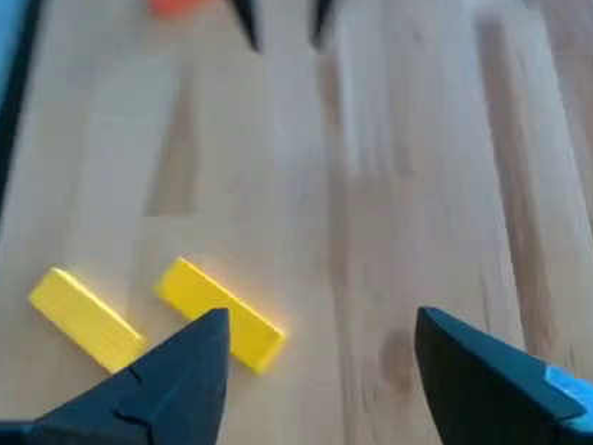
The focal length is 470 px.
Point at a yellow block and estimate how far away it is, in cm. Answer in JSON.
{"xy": [69, 305], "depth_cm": 26.3}
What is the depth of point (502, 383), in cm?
7.1
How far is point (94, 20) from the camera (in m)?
0.353
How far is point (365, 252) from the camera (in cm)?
26.0
